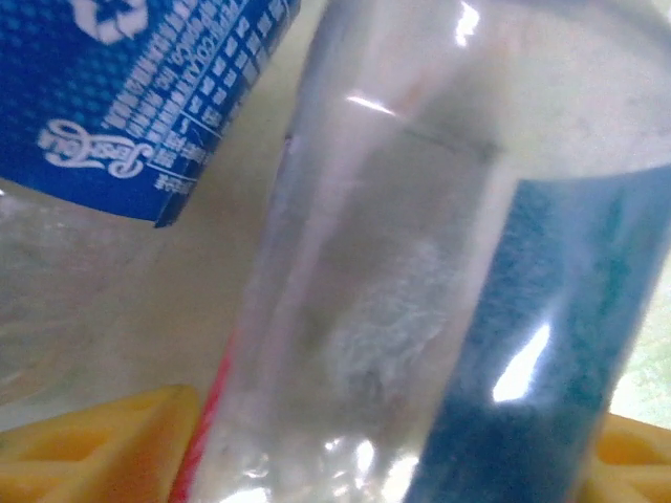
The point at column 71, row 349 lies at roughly 94 mm from the camera.
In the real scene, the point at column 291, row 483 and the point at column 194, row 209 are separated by 67 mm, point to point.
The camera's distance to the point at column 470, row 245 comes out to 99 mm.
